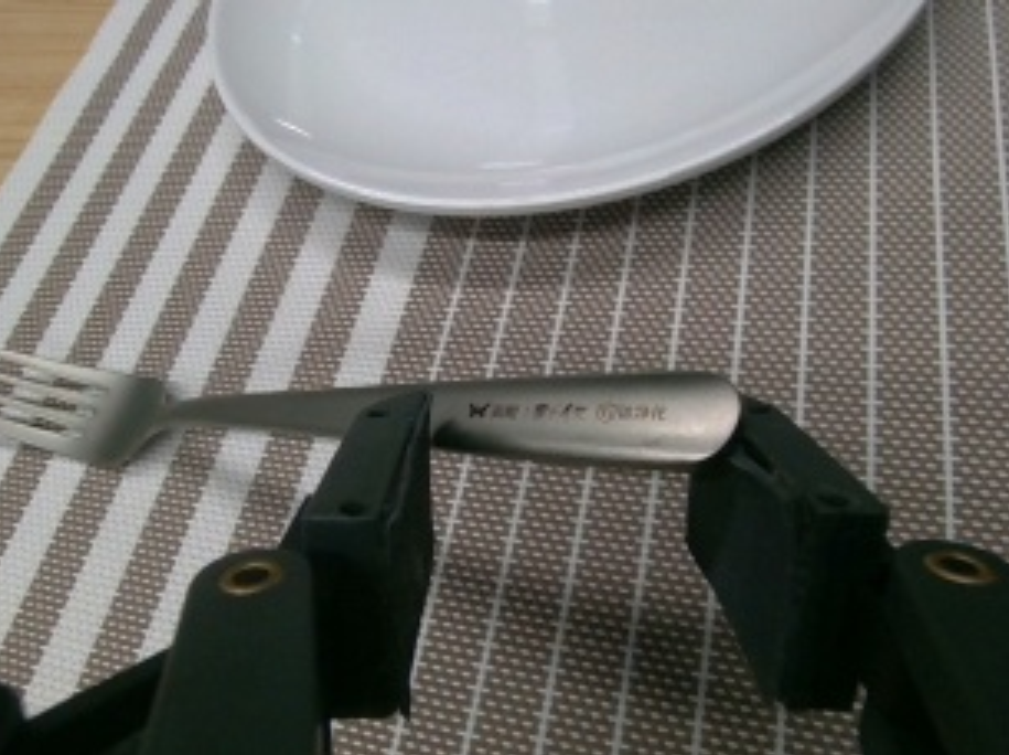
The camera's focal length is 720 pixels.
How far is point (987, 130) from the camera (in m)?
0.162
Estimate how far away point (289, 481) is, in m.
0.158
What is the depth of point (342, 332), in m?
0.174
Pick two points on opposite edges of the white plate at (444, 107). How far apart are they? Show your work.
Physical size ≈ 14.4 cm
Edge pixels: (229, 107), (818, 107)
Size in pixels = 818 - 229 = 589 px
